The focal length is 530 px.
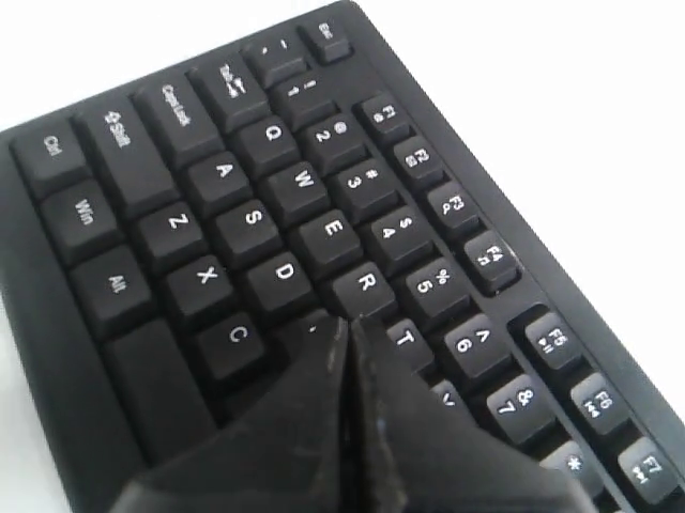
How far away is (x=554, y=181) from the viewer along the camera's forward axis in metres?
0.196

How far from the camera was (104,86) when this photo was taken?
0.191m

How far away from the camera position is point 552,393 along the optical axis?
5.59 inches

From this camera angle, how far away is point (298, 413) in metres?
0.075

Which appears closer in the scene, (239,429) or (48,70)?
(239,429)

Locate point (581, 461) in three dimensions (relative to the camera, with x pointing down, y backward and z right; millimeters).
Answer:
(57, -134, 60)

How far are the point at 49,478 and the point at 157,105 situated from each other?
0.109m

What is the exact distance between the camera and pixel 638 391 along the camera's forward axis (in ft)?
0.473

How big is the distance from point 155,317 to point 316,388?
7.5cm

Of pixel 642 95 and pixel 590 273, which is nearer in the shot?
pixel 590 273

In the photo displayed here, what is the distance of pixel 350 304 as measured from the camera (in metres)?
0.145

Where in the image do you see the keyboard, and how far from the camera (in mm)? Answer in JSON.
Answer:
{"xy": [215, 224], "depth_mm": 152}

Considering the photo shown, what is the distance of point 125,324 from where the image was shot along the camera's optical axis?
14.1 centimetres

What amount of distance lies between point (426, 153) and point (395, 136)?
0.011 m

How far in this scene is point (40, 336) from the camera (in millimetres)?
141

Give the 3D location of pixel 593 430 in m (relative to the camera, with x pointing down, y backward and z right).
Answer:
(0.050, -0.137, 0.065)

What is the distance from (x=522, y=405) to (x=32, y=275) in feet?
0.448

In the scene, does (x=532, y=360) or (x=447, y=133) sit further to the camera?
(x=447, y=133)
